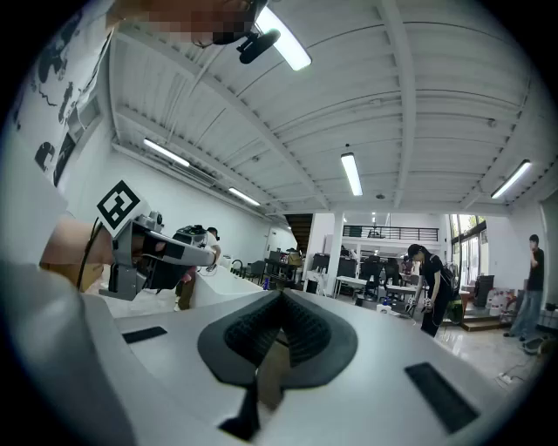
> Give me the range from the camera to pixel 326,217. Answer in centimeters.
540.5 cm
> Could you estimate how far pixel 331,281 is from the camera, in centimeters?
343.5 cm
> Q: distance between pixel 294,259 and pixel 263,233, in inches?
98.6 in
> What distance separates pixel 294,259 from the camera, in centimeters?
460.1 cm
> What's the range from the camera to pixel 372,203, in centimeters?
345.3 cm
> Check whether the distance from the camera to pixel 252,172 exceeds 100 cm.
yes
